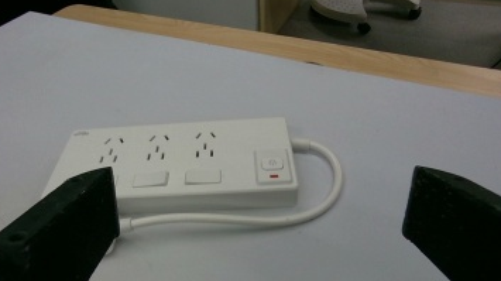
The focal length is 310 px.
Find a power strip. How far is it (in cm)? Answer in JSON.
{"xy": [210, 165], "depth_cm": 26.1}
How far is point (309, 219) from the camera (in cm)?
24.4
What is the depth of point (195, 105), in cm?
35.8
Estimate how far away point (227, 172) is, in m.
0.25
